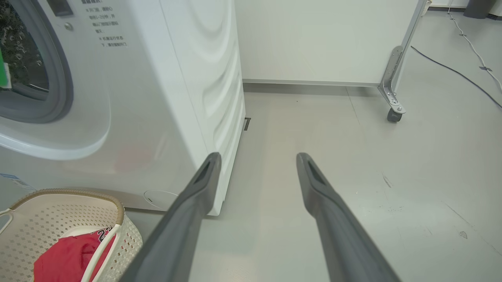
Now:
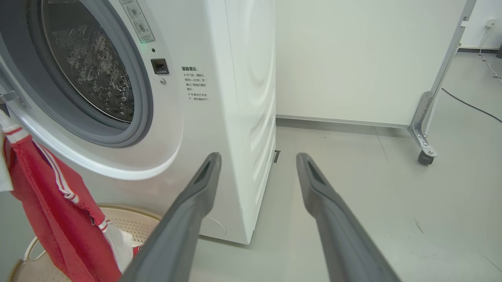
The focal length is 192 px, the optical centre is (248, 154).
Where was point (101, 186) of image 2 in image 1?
[41, 171]
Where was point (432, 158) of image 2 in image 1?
[400, 115]
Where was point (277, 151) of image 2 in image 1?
[247, 118]
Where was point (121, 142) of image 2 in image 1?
[45, 116]
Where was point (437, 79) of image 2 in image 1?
[407, 34]
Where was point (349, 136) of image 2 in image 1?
[321, 99]
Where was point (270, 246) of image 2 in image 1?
[242, 216]
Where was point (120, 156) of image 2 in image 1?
[51, 134]
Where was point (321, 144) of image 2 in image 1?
[293, 108]
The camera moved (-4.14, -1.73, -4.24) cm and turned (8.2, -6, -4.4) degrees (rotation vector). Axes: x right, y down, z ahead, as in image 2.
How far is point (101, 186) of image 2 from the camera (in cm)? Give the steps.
Match in image 1: (41, 171)
Lens distortion: too large to triangulate
Depth by eye ≈ 51.0 cm
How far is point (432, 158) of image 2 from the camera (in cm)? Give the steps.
Match in image 1: (400, 115)
Lens distortion: too large to triangulate
Depth by eye ≈ 69.3 cm
